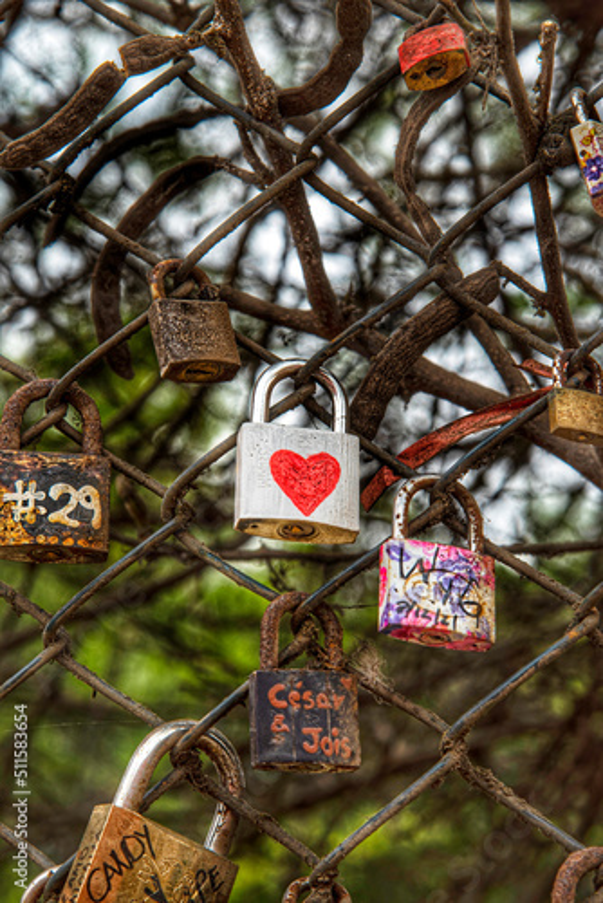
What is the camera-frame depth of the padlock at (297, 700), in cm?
63.4
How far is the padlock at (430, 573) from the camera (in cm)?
64.3
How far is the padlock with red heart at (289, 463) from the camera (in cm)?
64.6
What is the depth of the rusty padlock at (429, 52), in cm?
67.6
